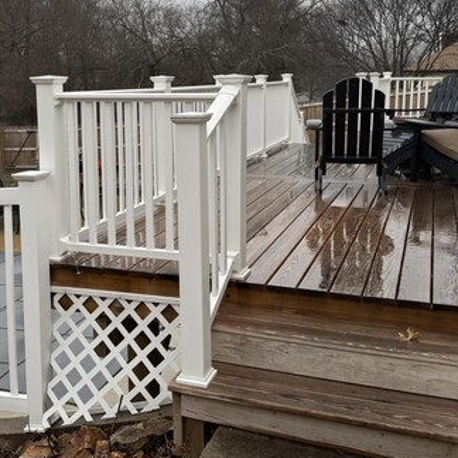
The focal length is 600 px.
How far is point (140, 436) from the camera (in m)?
2.561
